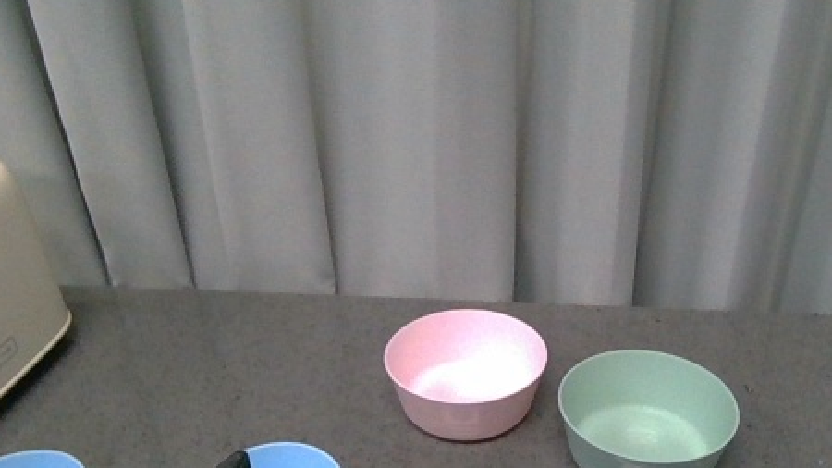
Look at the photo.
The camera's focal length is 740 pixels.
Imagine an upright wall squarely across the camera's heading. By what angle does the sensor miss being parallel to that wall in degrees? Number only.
25
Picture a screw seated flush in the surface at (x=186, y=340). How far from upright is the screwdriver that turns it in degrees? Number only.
0
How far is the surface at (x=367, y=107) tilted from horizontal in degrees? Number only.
86
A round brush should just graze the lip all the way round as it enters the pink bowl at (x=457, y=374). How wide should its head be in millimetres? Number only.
115
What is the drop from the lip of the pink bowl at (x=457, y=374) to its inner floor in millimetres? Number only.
44
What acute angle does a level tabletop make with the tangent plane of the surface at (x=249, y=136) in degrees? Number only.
83
